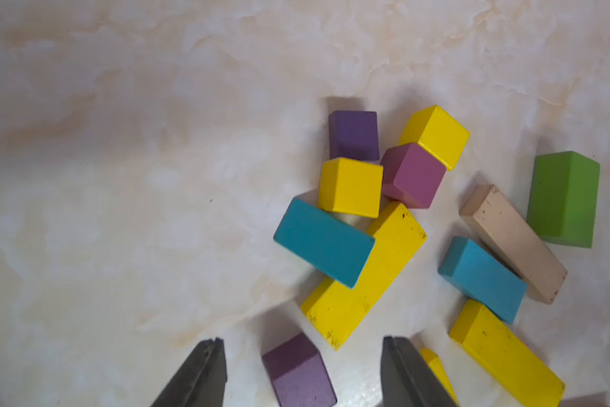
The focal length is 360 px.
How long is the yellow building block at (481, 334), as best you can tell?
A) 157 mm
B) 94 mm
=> B
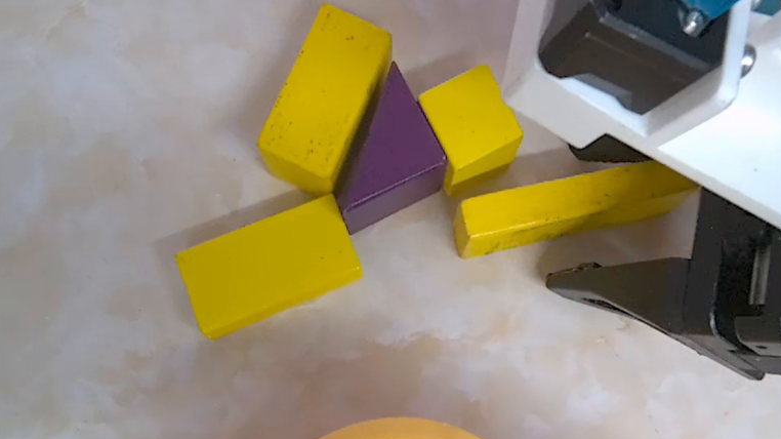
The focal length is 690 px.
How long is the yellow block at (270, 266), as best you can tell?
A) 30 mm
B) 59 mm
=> B
